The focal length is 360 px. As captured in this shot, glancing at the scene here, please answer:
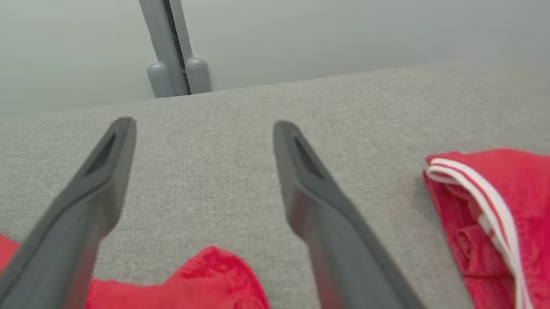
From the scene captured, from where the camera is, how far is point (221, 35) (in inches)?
22.18

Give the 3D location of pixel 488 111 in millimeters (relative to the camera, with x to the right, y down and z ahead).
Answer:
(162, -34, 299)

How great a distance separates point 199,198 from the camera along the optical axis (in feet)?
0.786

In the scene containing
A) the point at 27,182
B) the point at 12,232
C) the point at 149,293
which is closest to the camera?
the point at 149,293

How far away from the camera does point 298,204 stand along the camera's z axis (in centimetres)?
8.5

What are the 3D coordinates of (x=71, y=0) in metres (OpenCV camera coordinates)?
(-0.315, -0.239, 0.480)

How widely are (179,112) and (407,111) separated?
193mm

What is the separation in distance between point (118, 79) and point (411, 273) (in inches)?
22.00

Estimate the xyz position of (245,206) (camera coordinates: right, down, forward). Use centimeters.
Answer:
(-2.0, 3.3, 23.5)

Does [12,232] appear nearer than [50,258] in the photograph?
No

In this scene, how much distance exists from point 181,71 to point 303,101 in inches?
14.15

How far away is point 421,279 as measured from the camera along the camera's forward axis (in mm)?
204

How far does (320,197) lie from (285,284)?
0.437 ft

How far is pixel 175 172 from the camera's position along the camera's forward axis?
257 millimetres

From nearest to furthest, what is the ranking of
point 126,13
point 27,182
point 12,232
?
point 12,232 < point 27,182 < point 126,13

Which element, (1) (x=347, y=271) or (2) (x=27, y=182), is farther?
(2) (x=27, y=182)

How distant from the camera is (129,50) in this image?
555 millimetres

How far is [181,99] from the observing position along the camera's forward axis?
0.338 metres

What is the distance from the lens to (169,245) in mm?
214

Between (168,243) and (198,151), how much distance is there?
8.2 centimetres

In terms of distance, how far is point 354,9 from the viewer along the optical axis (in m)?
0.558

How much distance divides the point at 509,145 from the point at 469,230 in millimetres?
102

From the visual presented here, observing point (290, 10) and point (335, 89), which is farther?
point (290, 10)
